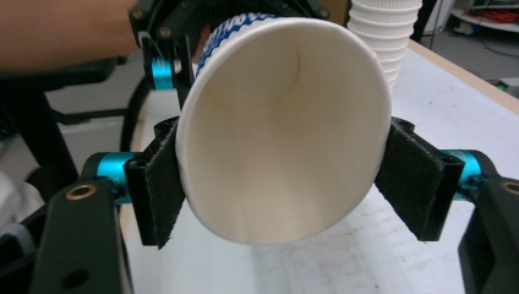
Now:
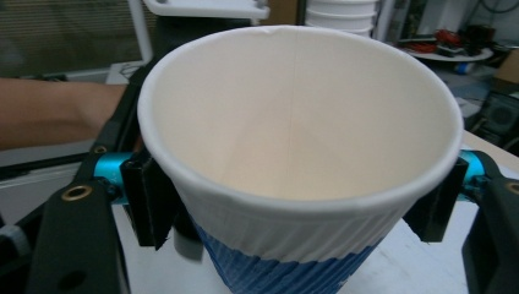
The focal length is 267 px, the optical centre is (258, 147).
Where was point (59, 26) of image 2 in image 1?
out of view
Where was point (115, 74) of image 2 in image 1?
hidden
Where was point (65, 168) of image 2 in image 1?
[117, 120]
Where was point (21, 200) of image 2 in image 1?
[81, 144]
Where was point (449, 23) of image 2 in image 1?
out of view
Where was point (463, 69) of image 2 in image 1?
out of view
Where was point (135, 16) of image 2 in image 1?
out of view
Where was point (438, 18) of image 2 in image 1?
out of view
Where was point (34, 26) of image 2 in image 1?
out of view
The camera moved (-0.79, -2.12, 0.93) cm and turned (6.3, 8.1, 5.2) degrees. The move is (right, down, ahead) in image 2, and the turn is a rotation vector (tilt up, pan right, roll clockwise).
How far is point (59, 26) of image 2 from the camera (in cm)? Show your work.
In image 1: out of view, so can't triangulate
Estimated depth ~ 214.2 cm
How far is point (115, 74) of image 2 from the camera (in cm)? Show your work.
In image 1: hidden, so can't triangulate
Estimated depth ~ 213.8 cm
